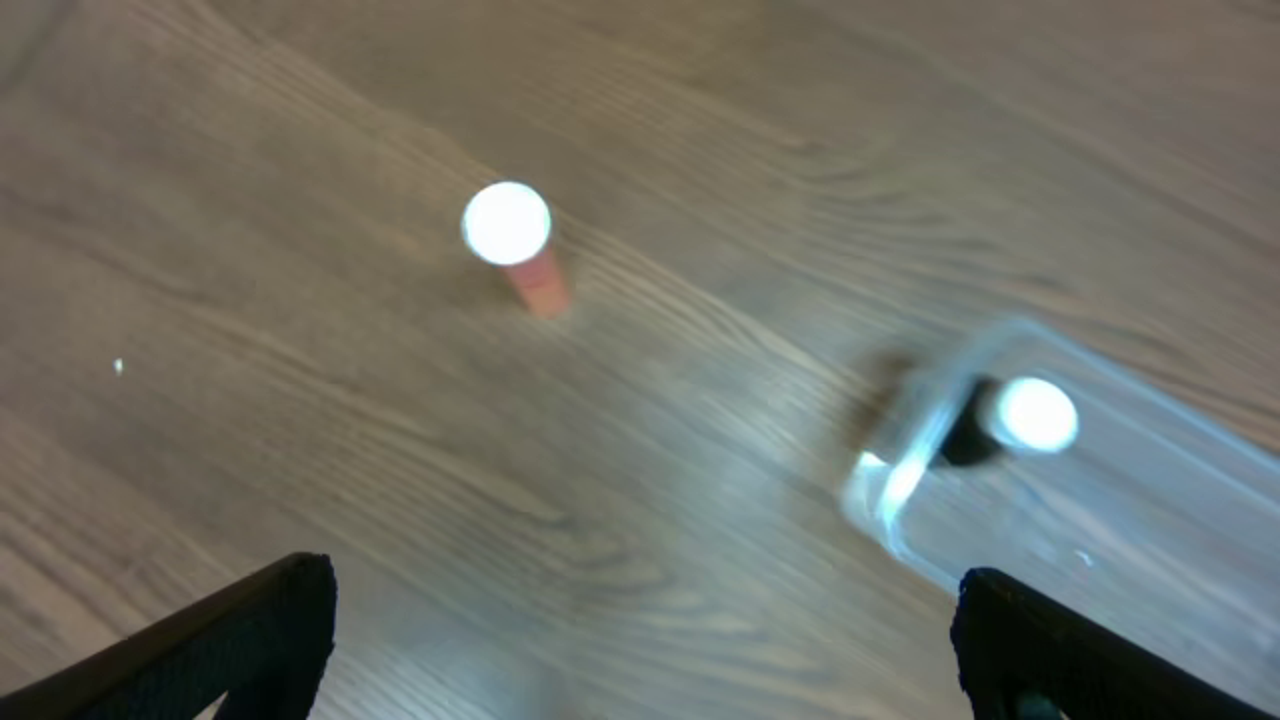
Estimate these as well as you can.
* **the white cap at <509, 213> camera distance:** 27 cm
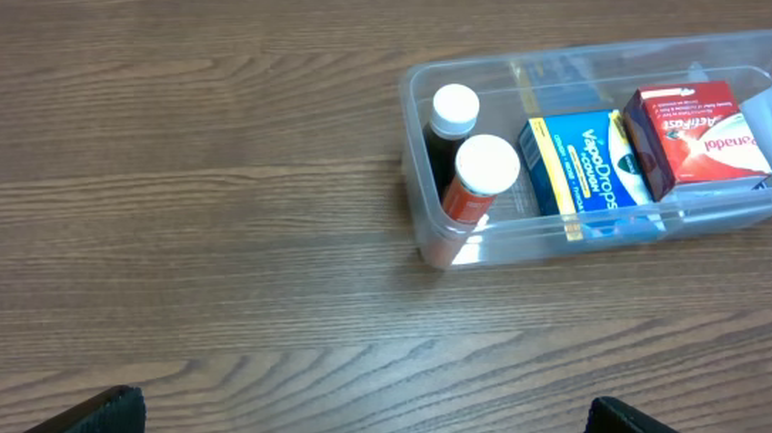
* **the red box at <700, 156> camera distance:** 33 cm
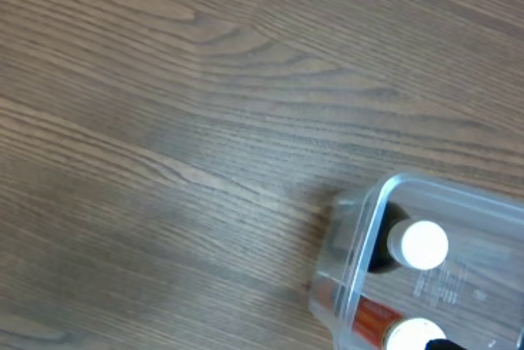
* **the white cap at <417, 239> camera distance:** 29 cm
